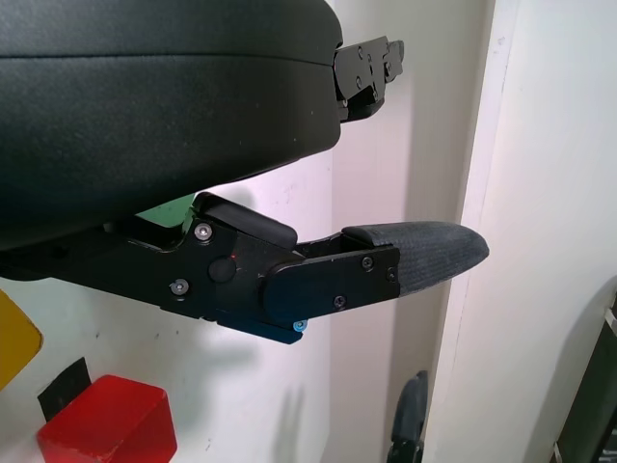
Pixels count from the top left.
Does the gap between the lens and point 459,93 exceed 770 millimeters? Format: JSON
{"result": false}
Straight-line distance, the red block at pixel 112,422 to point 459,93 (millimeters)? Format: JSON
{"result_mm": 575}
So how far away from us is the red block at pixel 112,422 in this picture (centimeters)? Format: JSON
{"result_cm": 20}
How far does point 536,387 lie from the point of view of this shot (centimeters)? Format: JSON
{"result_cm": 72}
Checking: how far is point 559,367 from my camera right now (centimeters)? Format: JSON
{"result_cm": 70}
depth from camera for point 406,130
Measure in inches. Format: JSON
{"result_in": 24}
